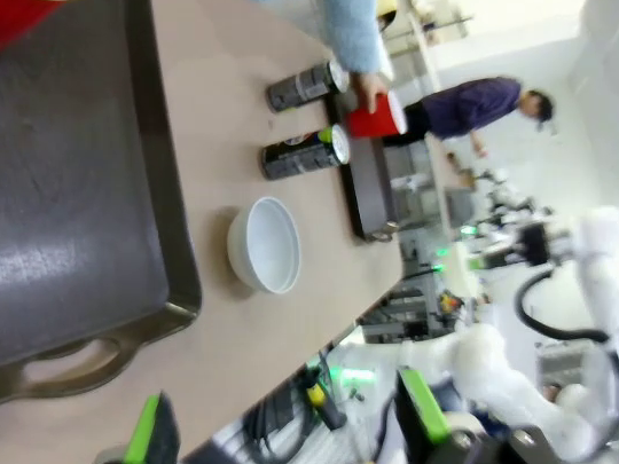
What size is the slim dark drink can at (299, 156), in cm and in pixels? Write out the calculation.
Real size ~ 12.3 cm
Endpoints: (262, 168), (348, 141)
Apparent size = sqrt((348 - 262)**2 + (168 - 141)**2) = 90 px
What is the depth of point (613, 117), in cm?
263.6
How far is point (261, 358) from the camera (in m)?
0.50
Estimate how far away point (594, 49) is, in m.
2.60
